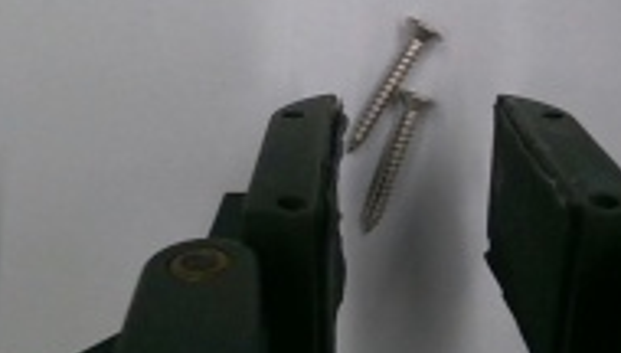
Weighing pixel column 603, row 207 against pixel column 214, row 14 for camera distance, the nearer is pixel column 603, row 207.
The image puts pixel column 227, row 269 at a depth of 69 mm.
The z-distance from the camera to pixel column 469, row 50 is 120 mm.
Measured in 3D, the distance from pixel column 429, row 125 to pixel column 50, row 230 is 66 mm.
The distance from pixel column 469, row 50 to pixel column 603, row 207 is 54 mm.
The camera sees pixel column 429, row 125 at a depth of 120 mm.
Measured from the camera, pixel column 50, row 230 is 122 mm away.
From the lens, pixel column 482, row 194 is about 120 mm away.
